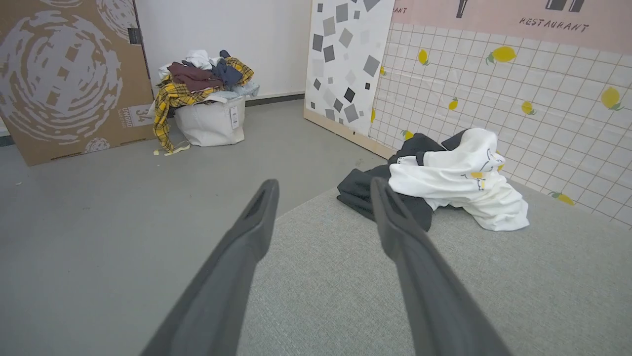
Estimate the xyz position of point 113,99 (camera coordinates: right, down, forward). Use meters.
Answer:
(-0.927, -0.320, 1.074)

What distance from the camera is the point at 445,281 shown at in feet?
0.203

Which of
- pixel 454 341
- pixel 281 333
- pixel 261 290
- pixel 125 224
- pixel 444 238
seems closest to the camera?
pixel 454 341

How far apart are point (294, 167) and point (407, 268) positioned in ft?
3.592

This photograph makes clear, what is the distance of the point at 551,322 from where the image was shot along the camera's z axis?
21.5 centimetres

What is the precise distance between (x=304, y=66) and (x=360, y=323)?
1999 mm

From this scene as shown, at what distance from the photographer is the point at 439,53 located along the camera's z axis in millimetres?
935

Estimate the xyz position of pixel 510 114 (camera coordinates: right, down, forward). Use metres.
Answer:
(0.684, -0.193, 0.825)

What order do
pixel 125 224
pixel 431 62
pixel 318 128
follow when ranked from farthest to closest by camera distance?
pixel 318 128
pixel 431 62
pixel 125 224

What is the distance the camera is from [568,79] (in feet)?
2.261

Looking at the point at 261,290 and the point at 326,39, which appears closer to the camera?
the point at 261,290

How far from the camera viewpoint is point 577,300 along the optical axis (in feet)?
0.763

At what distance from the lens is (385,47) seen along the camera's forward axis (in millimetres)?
1085

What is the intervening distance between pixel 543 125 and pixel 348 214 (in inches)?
33.30

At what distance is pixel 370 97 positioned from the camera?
122.4 centimetres

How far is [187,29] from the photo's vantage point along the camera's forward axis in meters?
1.339

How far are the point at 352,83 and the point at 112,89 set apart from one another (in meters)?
1.137

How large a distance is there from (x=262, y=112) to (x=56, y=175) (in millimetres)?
1166

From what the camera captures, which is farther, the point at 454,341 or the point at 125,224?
the point at 125,224

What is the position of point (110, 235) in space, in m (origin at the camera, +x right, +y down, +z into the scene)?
(-0.645, 0.207, 0.737)

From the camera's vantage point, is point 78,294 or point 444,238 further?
point 78,294

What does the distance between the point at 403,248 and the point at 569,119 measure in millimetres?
1010

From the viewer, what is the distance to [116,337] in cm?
50.6
